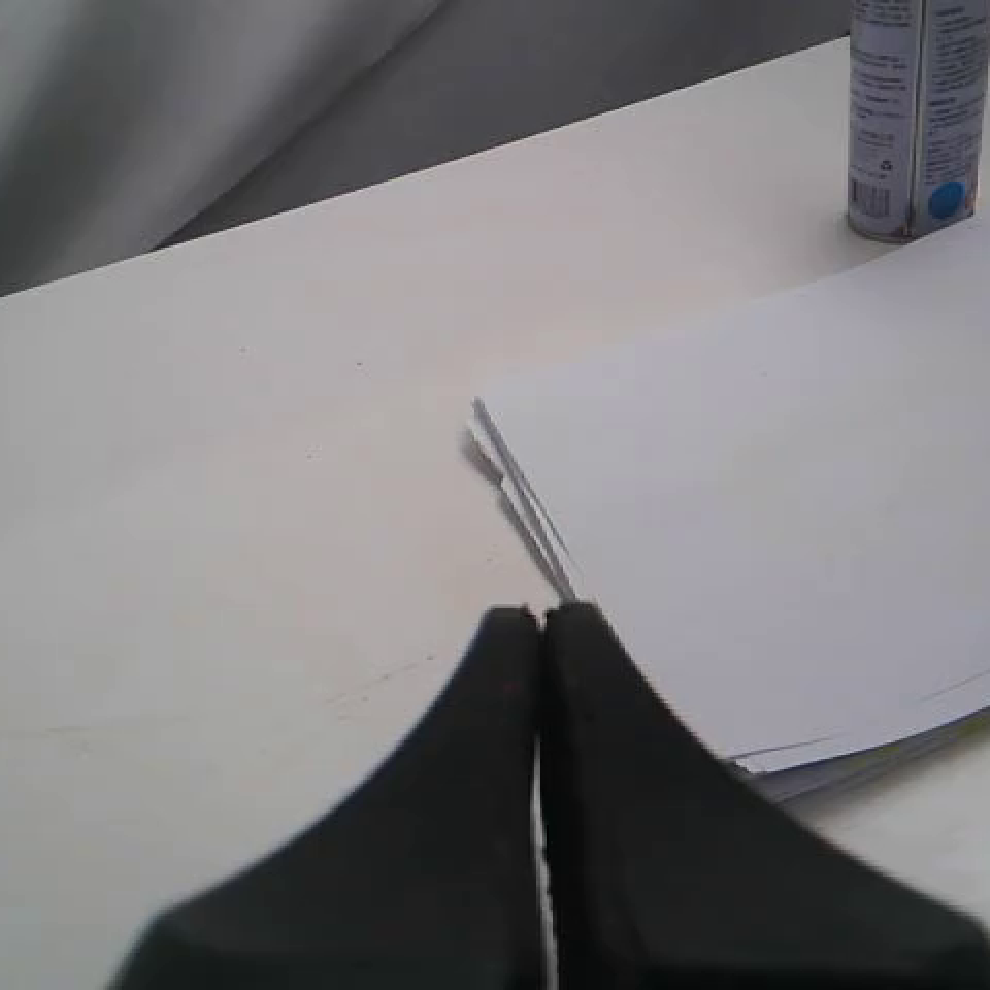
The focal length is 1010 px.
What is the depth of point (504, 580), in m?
0.362
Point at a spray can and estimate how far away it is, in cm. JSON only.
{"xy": [922, 114], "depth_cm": 46.3}
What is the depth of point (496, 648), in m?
0.102
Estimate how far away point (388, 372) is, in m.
0.487
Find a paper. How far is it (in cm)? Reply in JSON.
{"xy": [867, 475], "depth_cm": 36.5}
